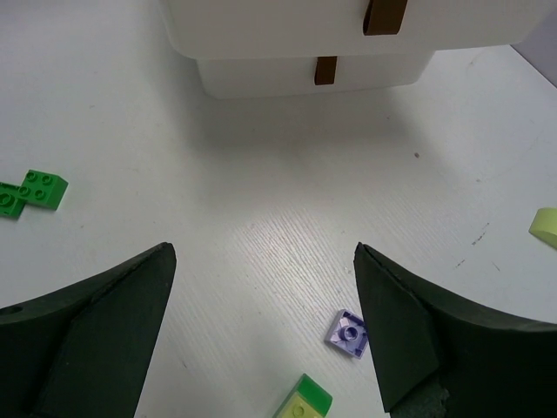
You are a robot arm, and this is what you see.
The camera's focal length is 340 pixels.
From the fingertips, how far forward (along the gripper axis) is the purple lego seen at 346,334? Answer: 2.8 centimeters
How far does the hand need to go straight ahead to be even with the dark green lego seen at 12,205? Answer: 14.0 centimeters
how far left or right do the fingers have to go to be in line with the dark green lego seen at 12,205 Answer: 26.5 centimeters left
Compute the lateral displacement of the purple lego seen at 346,334 from the center of the fingertips. Answer: 6.7 centimeters right
